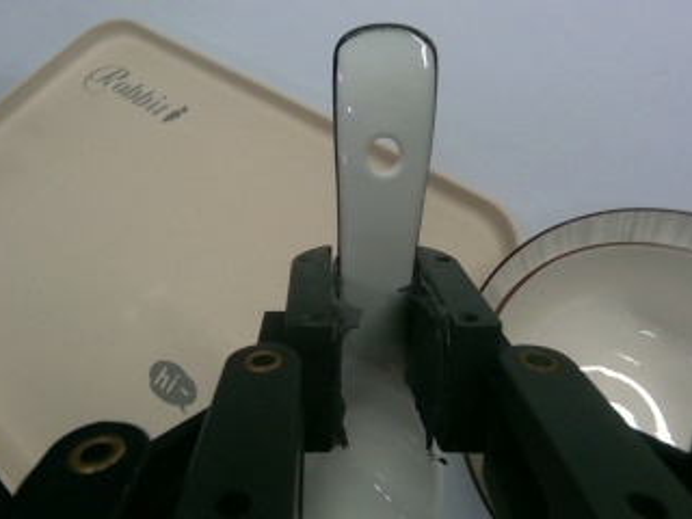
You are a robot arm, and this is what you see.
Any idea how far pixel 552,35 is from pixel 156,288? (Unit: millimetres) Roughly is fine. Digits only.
310
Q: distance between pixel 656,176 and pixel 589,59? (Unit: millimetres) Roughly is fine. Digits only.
95
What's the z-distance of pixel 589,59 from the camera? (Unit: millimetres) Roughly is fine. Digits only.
313
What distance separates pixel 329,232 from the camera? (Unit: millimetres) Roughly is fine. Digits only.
276
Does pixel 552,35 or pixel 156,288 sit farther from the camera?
pixel 552,35
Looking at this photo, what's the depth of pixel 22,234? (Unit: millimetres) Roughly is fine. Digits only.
303
